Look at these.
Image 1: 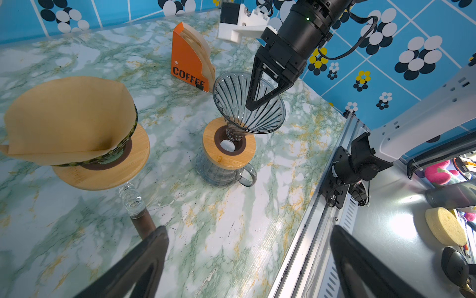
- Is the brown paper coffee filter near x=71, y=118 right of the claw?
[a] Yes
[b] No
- [b]
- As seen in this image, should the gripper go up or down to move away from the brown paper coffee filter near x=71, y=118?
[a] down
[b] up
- [a]
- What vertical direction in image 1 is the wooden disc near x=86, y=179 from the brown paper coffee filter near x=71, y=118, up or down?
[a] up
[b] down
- [b]
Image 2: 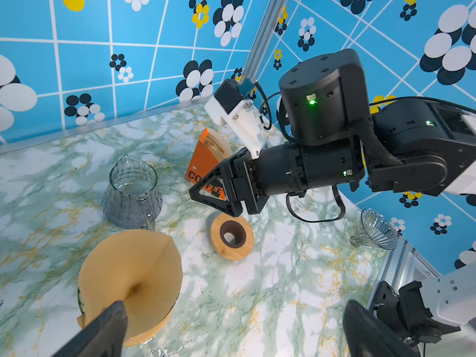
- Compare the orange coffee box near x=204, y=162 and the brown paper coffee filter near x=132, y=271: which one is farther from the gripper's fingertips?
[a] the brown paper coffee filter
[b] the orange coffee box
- [b]
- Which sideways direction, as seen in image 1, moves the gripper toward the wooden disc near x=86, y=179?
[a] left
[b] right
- [a]
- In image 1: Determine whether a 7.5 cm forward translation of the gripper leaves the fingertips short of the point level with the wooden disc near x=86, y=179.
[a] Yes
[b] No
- [a]
